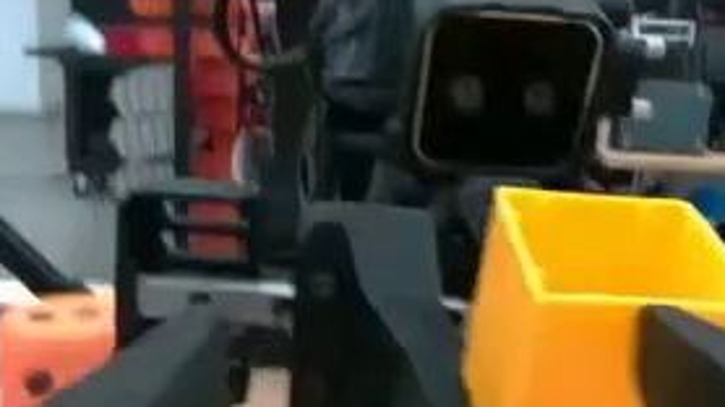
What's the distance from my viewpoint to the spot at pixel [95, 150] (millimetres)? Close to 3661mm.
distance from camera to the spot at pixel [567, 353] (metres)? I'd estimate 0.113m.
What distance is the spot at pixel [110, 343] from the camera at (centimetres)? 50.1cm, roughly.
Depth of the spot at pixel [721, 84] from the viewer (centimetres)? About 231.6cm from the camera.
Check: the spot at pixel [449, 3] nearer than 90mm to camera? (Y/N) N
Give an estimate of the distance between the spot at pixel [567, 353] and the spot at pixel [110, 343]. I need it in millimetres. Somewhere around 431mm.
